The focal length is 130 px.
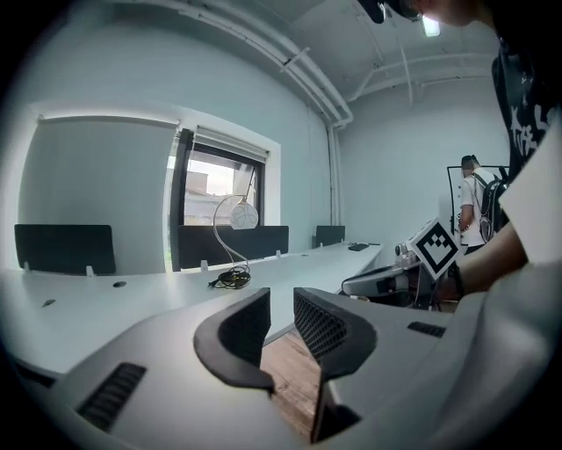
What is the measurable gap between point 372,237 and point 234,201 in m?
1.907

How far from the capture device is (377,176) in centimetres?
162.2

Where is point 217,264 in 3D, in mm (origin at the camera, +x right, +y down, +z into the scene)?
(-372, 234, 717)

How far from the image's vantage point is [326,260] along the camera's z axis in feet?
3.084

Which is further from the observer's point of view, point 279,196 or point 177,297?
point 279,196

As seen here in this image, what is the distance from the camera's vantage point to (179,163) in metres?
0.781

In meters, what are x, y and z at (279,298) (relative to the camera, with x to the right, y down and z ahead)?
(-0.004, 0.272, 0.455)

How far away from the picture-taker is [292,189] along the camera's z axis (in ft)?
4.100

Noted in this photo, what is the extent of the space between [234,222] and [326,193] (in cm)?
151.7

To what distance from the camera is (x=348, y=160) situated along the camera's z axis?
1.906m

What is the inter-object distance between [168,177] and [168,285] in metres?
0.704

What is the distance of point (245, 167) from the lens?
132.4 cm

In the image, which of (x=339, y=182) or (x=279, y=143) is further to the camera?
(x=339, y=182)

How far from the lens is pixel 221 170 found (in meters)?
1.134

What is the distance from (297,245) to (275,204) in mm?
458

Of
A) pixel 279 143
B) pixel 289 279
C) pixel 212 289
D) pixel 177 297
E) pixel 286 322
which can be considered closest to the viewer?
pixel 286 322

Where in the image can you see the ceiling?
(396,39)

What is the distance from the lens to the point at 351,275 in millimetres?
637
